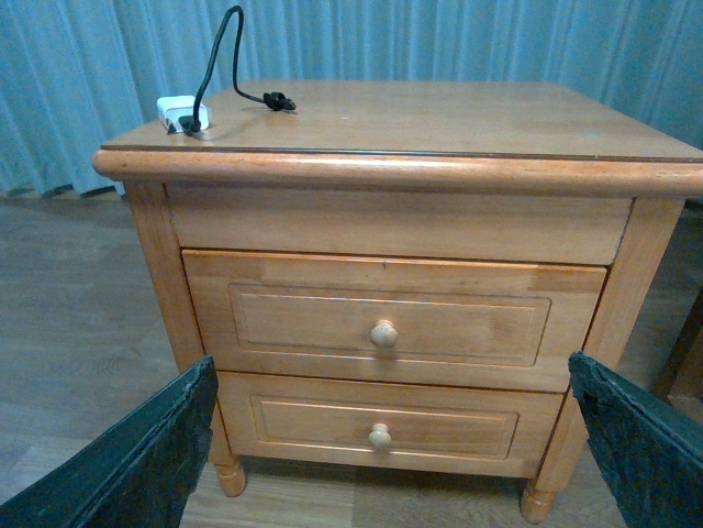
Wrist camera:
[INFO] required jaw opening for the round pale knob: 2.5 cm.
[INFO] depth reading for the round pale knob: 40.0 cm.
